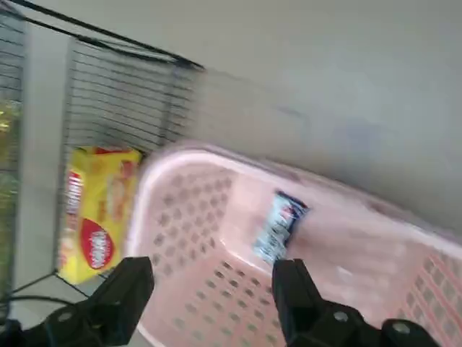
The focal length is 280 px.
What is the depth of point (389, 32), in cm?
29.5
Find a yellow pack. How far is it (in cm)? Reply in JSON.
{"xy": [102, 173], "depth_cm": 38.0}
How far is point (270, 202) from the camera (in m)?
0.366
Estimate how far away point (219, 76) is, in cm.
37.4
